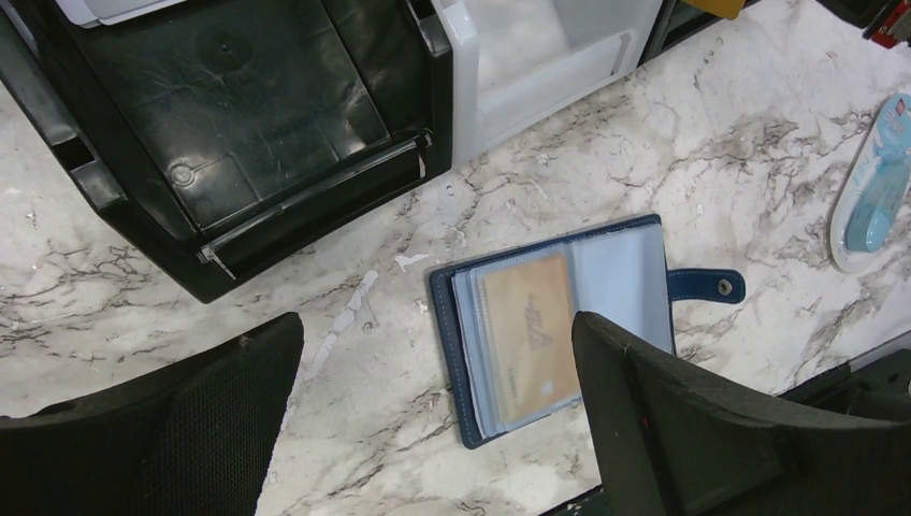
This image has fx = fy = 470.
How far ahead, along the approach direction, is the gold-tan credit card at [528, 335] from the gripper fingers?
2.2in.

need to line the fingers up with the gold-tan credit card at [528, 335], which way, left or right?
Right.

